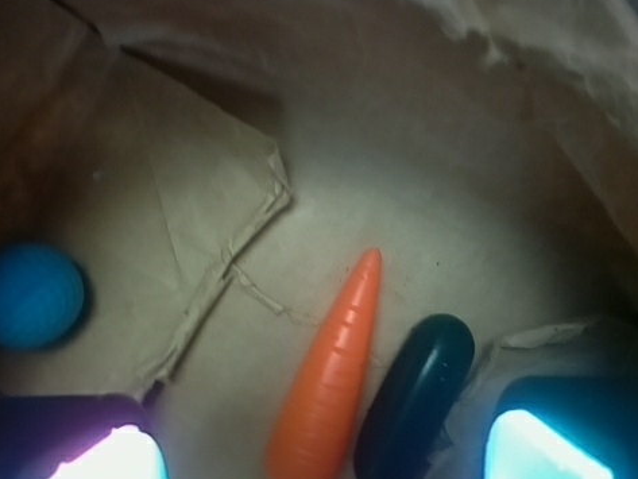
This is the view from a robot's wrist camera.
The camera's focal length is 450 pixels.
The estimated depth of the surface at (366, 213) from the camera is 0.175 metres.
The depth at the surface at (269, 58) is 0.169 metres.
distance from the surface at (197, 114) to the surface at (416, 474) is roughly 0.163 metres
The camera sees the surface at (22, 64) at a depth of 0.147 metres.
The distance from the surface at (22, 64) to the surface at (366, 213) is 0.135 metres.
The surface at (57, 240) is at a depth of 0.182 metres.
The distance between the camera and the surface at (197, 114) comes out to 0.180 metres.
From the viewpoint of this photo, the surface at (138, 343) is 0.172 metres away.
